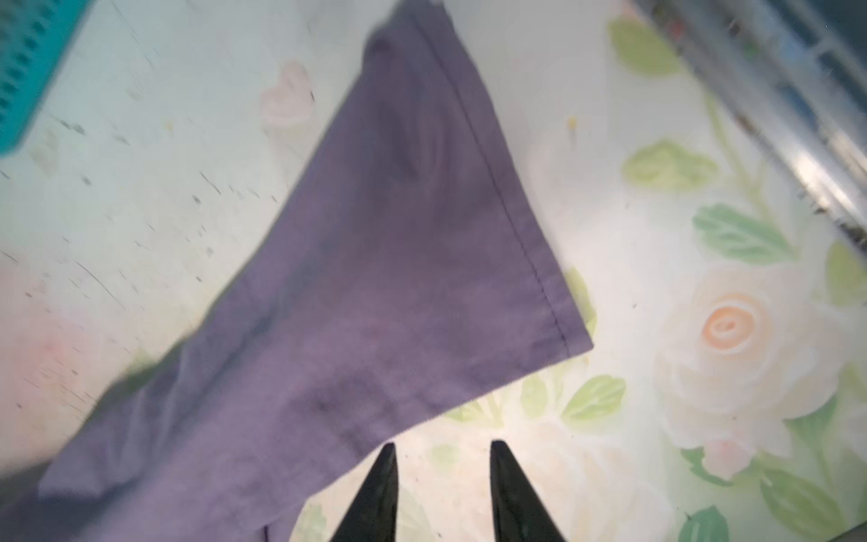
Is the gap between the fingertips and the trouser leg @ (351, 305) smaller than 5 cm?
[a] No
[b] Yes
a
